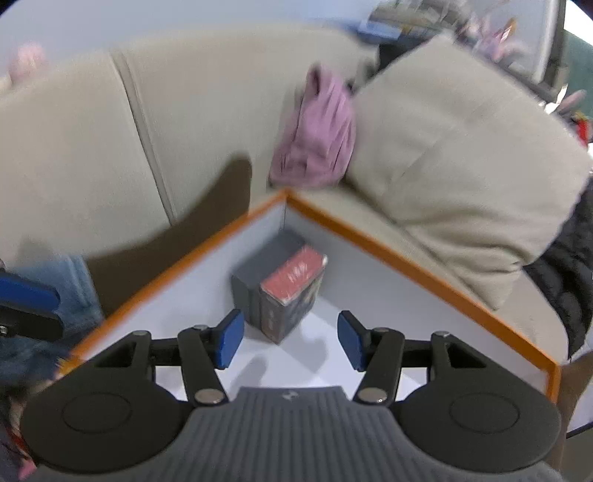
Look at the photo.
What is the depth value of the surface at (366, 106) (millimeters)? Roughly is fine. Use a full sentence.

In camera coordinates, the surface at (366, 106) has a depth of 380 millimetres.

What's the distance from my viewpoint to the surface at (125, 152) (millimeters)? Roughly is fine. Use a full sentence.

The surface at (125, 152) has a depth from the camera of 298 millimetres.

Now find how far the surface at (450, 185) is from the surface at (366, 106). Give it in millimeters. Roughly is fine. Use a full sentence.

The distance separating the surface at (366, 106) and the surface at (450, 185) is roughly 178 millimetres.

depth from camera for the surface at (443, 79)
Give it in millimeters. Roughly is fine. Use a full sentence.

The surface at (443, 79) appears at a camera distance of 338 millimetres.

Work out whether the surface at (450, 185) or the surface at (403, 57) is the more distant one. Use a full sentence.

Ranking the surface at (450, 185) and the surface at (403, 57) by depth, the farther comes out as the surface at (403, 57).

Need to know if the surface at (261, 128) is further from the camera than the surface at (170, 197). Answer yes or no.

yes

